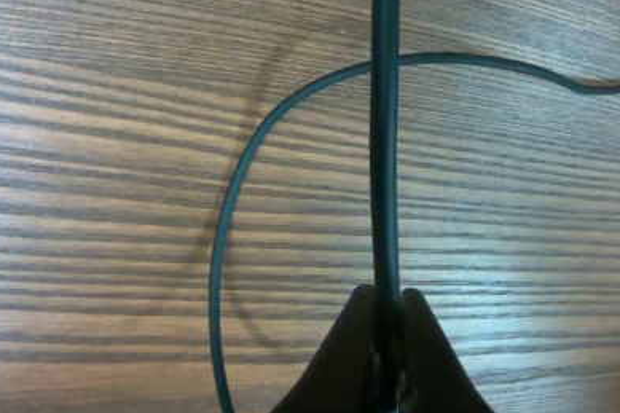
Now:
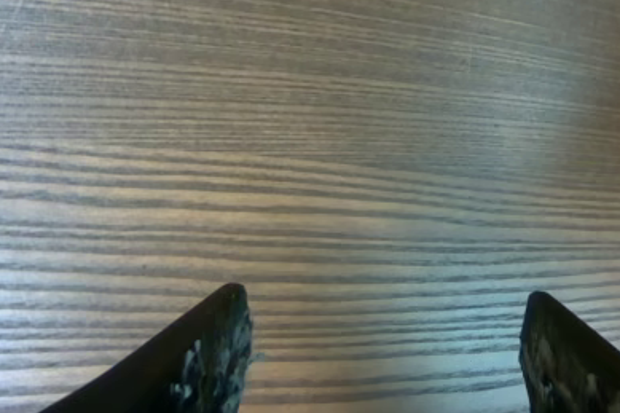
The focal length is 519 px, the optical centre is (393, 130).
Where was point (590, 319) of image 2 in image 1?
[433, 291]
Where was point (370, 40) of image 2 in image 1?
out of view
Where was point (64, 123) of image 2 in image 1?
out of view
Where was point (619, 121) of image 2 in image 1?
[472, 50]
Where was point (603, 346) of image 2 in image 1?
on the gripper
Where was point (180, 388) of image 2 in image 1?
on the gripper
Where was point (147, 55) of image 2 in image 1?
out of view
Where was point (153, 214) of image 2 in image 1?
out of view
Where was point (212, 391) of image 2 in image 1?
on the gripper
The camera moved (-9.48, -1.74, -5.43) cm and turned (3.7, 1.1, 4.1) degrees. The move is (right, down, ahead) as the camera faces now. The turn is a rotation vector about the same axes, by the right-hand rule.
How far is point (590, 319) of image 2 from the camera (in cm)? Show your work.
Match in image 1: (433, 291)
Lens distortion: small
Corrected for the turn = (433, 291) rotated by (-3.7, -1.1, -4.1) degrees = (437, 325)
Parallax in x = 437 - 590 = -153 px
Pixels from centre = 437 - 393 = 44 px
Depth = (focal length * move right - pixels from centre * move ahead) / parallax = (519 * (-9.48) - 44 * (-5.43)) / (-153) = (-4920.12 - (-238.92)) / (-153) = -4681.2 / (-153) = 30.6 cm
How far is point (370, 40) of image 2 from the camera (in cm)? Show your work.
Match in image 1: out of view, so can't triangulate
Estimated depth ~ 21.3 cm
